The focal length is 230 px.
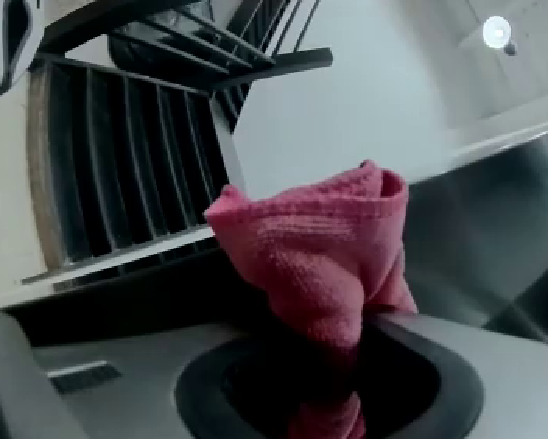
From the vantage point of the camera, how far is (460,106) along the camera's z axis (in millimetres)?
2790

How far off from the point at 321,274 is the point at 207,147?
2169 mm

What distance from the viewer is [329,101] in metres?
2.810

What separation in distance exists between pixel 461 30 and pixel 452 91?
1.475m

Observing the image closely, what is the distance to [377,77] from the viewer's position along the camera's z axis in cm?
275.2

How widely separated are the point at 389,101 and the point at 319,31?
4.902 ft

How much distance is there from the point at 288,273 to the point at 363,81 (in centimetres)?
354.0

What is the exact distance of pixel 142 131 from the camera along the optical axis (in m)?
1.575

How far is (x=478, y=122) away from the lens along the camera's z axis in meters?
2.794

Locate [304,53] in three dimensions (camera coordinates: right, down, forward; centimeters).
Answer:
(22.2, -155.1, 185.5)

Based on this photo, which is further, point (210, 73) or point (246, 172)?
point (246, 172)

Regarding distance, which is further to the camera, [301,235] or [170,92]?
[170,92]

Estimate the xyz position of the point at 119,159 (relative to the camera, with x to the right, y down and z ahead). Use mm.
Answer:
(-1026, -350, 1429)

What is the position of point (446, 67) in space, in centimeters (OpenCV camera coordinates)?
(285.5, -257.4, 273.7)

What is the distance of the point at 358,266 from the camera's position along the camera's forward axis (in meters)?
0.079

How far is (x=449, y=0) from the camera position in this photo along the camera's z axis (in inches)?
94.68

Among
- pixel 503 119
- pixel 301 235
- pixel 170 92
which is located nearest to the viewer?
pixel 301 235

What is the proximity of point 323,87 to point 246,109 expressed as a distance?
1083mm

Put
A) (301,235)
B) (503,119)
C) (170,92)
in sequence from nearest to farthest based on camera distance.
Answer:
1. (301,235)
2. (170,92)
3. (503,119)

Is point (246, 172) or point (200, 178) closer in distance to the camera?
point (200, 178)

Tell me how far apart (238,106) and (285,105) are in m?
0.674

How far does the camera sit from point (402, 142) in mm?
2791

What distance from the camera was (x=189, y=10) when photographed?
1085mm
